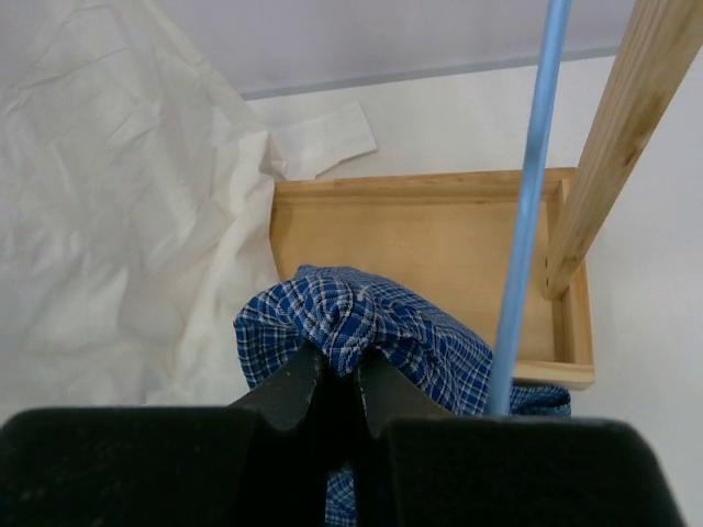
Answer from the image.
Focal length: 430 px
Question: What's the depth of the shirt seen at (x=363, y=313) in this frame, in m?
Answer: 0.111m

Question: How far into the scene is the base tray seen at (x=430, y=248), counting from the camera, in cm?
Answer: 53.3cm

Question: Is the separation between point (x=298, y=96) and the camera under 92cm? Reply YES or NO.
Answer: YES

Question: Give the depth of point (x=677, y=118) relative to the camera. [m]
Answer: 0.526m

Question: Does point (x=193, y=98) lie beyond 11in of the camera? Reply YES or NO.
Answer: YES

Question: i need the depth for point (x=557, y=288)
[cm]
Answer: 43.7cm

